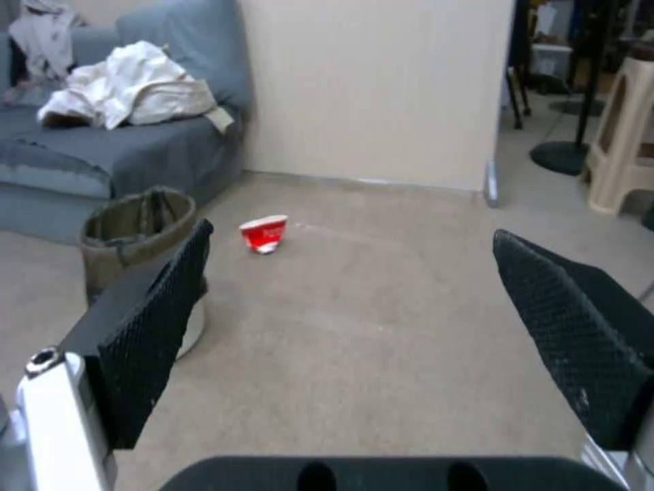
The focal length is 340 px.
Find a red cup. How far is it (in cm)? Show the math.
Location: (263, 234)
Endpoints: (245, 240), (285, 230)
Span in pixels = √((285 - 245)² + (240 - 230)²) = 41 px
True span ≈ 13.5 cm
Depth = focal length · true span / span in pixels = 340 · 13.5 / 41 = 112.0 cm
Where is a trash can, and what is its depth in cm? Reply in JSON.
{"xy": [139, 246], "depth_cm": 64.4}
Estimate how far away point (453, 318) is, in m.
0.860
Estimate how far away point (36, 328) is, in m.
0.877
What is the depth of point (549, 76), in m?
3.180
